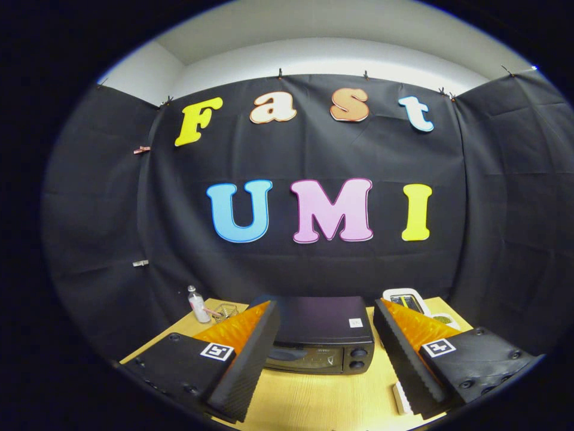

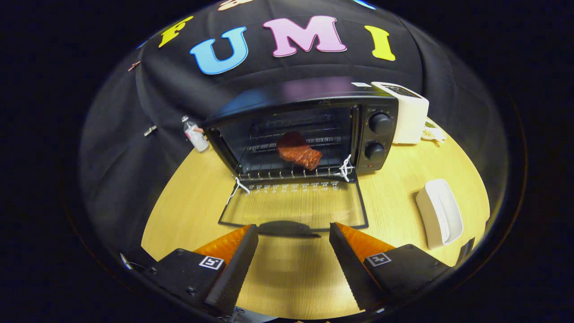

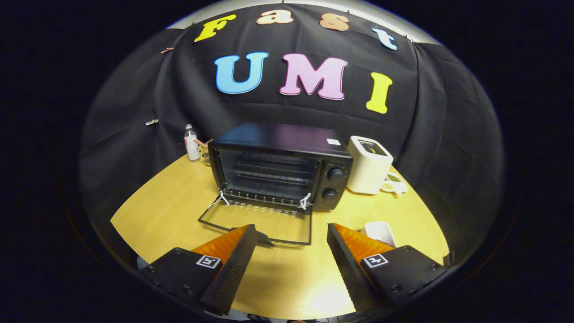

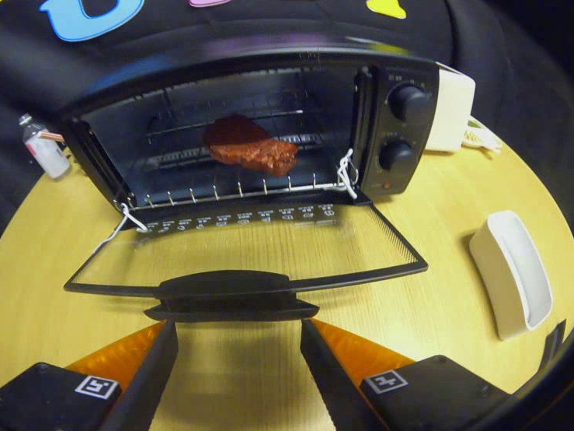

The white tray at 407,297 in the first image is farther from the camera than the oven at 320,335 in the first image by 13.2 centimetres.
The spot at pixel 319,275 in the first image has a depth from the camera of 86.0 centimetres.
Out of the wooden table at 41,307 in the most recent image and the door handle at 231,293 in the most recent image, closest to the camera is the door handle.
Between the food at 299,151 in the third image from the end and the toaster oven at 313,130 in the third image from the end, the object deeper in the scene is the toaster oven.
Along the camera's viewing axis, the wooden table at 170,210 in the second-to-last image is 31.9 centimetres out.
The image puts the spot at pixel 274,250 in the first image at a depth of 88.6 centimetres.
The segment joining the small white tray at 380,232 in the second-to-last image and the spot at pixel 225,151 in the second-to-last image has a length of 46.1 centimetres.
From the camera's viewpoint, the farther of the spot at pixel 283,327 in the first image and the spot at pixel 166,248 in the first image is the spot at pixel 166,248 in the first image.
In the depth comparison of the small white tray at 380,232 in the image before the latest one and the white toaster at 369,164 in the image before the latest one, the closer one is the small white tray.
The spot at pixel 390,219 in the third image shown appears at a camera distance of 33.5 centimetres.
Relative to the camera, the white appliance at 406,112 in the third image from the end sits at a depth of 25.4 centimetres.
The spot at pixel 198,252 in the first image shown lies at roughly 88.0 centimetres from the camera.
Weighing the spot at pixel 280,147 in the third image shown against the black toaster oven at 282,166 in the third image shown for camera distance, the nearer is the spot at pixel 280,147 in the third image shown.
